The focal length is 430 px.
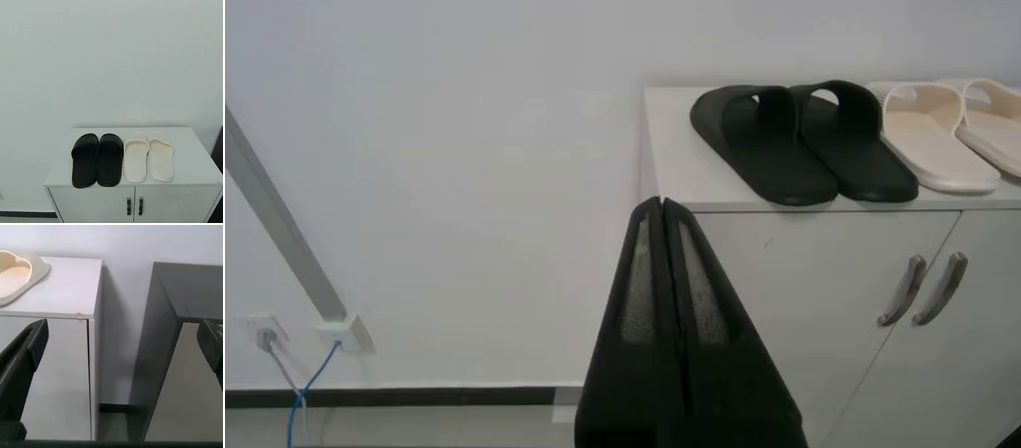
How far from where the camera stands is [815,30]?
46.8 cm

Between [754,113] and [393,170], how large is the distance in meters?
0.438

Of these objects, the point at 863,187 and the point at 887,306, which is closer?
the point at 863,187

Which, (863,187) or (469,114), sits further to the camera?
(469,114)

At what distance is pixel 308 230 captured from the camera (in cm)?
58.6

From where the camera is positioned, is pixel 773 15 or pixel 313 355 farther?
pixel 313 355

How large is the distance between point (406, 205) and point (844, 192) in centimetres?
52.1

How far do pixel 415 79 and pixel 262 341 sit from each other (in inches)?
22.40

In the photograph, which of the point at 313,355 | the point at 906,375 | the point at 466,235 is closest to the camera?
the point at 906,375

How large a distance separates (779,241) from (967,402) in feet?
1.202

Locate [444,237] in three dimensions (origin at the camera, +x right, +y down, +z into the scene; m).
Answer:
(-0.253, 0.019, 0.600)

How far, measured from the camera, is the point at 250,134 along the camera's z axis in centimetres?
50.7

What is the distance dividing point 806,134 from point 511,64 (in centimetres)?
31.7

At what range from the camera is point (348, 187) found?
0.551 m

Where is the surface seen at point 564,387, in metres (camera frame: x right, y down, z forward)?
(-0.113, 0.314, 0.813)

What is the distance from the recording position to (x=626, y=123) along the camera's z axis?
0.513m

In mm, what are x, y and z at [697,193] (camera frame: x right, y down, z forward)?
(51, -21, 292)

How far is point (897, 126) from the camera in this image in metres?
0.376

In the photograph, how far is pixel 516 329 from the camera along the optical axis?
28.19 inches

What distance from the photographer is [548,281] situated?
2.147 ft

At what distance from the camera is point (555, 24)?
0.451 m

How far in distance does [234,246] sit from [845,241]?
2.538 feet

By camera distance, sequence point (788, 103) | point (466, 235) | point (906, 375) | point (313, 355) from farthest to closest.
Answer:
point (313, 355) → point (466, 235) → point (906, 375) → point (788, 103)
